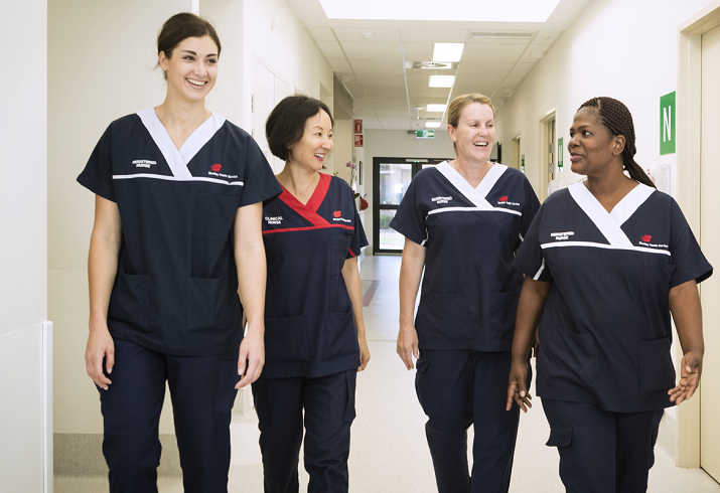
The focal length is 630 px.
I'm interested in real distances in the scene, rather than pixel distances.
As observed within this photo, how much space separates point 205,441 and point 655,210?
130cm

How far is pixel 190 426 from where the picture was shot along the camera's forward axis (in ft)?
5.22

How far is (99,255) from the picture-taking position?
156cm

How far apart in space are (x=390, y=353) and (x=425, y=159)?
1073cm

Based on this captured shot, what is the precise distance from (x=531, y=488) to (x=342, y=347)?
131cm

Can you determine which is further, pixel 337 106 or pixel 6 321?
pixel 337 106

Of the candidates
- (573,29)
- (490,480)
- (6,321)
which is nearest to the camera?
(6,321)

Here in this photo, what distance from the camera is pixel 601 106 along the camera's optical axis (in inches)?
66.7

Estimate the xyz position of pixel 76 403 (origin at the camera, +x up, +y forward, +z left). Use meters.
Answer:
(-0.70, 2.79, 1.25)

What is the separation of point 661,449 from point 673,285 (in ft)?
6.64

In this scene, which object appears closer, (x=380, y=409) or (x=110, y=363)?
(x=110, y=363)

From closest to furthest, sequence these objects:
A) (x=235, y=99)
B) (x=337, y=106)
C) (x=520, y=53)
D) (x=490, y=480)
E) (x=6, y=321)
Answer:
(x=6, y=321)
(x=490, y=480)
(x=235, y=99)
(x=520, y=53)
(x=337, y=106)

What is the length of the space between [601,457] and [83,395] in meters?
2.19

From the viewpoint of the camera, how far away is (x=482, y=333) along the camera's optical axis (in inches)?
79.7

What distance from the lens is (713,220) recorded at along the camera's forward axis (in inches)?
114

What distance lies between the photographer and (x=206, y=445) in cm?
160

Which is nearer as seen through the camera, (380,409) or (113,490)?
(113,490)

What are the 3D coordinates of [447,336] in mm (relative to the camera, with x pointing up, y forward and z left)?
(-295, 2070, -287)

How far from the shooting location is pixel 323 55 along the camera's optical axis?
747cm

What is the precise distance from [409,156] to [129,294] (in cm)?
1415

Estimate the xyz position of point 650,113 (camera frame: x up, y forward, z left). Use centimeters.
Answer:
(78, 369, -169)

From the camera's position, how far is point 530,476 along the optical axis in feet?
9.27

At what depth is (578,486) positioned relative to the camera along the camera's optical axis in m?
1.64
